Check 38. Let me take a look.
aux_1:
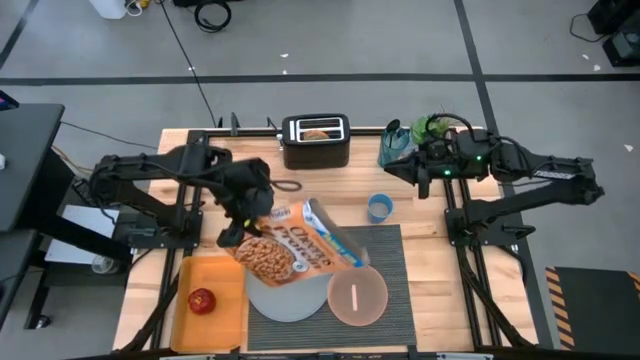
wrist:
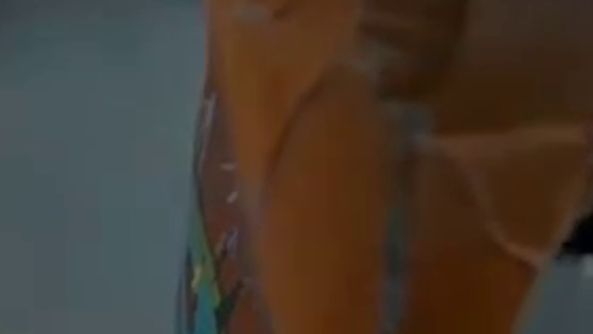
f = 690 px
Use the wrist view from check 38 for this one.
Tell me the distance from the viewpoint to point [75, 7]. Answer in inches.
14.7
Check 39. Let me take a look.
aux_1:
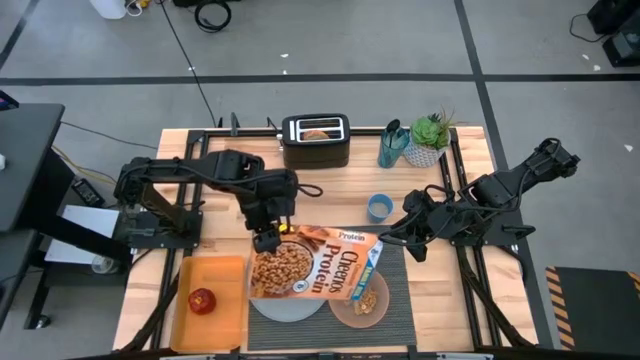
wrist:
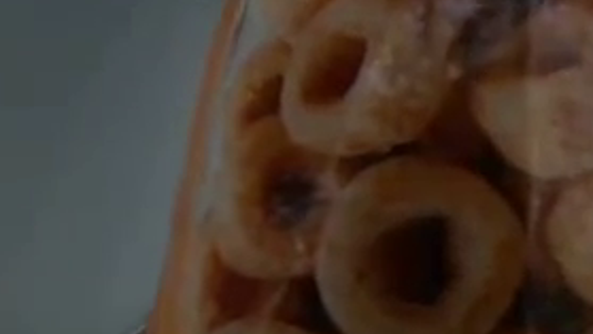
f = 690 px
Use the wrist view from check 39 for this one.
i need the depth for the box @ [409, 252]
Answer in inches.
2.2
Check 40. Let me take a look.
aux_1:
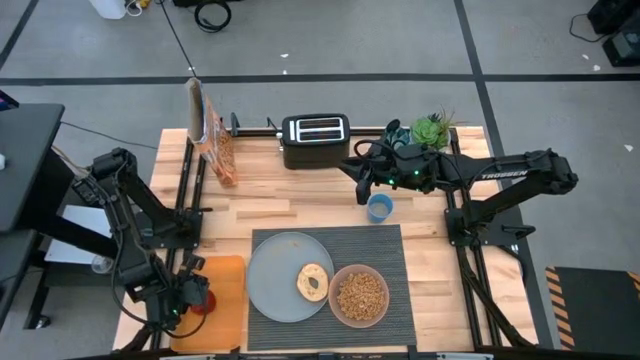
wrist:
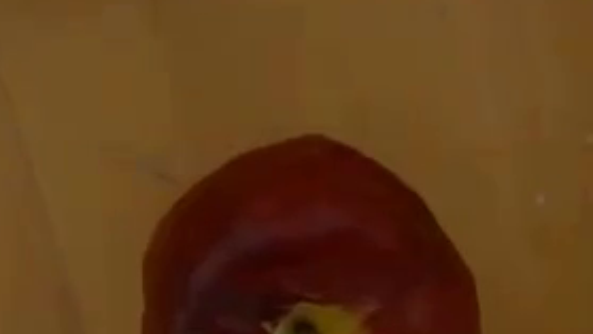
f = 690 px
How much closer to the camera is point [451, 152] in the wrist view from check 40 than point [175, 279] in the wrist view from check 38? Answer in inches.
6.2
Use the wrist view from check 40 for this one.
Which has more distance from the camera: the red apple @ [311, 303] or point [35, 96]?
point [35, 96]
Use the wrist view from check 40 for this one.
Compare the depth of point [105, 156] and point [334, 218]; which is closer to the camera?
point [334, 218]
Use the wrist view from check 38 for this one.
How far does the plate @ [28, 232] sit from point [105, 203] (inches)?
1.7
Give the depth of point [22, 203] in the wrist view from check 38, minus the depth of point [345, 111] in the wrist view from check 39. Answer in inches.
11.4
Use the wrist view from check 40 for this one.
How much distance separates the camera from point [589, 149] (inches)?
8.8
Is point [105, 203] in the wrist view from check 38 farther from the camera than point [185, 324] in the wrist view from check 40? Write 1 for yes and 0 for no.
1
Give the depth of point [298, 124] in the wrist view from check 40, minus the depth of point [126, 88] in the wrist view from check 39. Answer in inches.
-6.1
